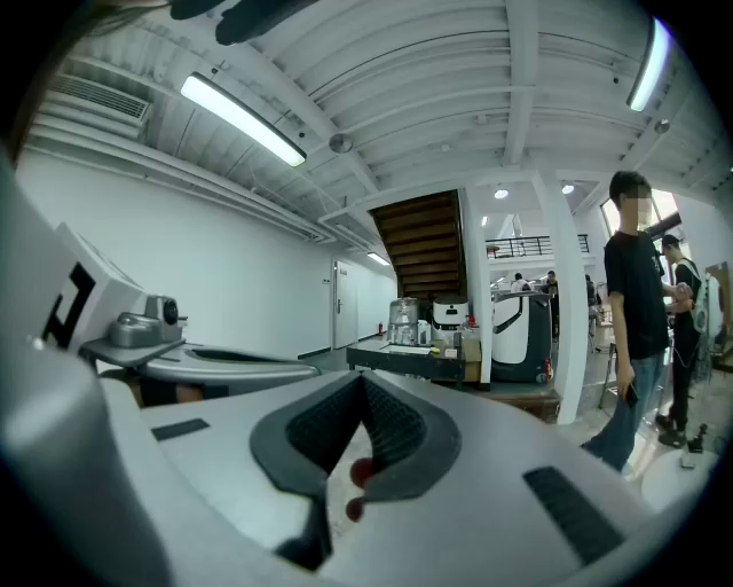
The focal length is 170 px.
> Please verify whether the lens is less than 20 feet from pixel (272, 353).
Yes.
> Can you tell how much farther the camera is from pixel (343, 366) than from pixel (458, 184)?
Roughly 3.2 feet.
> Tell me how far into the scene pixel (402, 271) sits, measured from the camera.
11.7 feet.
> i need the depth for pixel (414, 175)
I'd say 6.2 feet.
